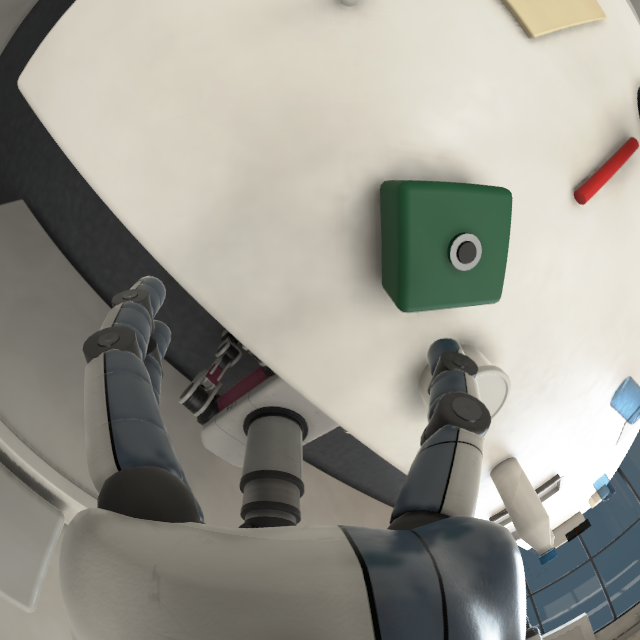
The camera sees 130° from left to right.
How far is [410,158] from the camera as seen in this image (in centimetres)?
20.5

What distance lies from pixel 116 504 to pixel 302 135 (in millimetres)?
242

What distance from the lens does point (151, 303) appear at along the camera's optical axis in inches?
3.95

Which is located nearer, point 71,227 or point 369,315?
point 369,315

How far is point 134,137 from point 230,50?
0.371 feet

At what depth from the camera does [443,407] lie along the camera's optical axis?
0.088 m

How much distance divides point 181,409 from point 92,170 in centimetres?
119.2

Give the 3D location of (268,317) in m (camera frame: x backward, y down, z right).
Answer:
(-0.267, -0.002, -0.049)

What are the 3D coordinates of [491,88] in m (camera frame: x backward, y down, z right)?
(-0.167, -0.221, 0.164)

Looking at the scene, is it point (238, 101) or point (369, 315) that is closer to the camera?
point (238, 101)

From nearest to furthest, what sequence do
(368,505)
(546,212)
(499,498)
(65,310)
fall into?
(546,212)
(499,498)
(65,310)
(368,505)

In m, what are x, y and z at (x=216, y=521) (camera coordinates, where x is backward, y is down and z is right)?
(-0.884, 0.819, -0.421)

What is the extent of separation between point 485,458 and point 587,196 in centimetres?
47.6

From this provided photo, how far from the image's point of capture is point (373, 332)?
0.282 meters

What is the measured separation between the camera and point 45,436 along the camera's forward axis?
52.9cm

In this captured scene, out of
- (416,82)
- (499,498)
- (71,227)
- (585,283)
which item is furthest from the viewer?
(71,227)

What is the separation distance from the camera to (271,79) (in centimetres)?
16.7

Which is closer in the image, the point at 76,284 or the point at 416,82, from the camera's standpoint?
the point at 416,82

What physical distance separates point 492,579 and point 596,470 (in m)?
1.689

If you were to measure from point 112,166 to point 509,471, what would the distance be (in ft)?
2.530

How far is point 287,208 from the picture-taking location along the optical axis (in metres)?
0.221

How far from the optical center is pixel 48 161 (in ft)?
2.495

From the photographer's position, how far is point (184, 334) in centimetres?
125.7
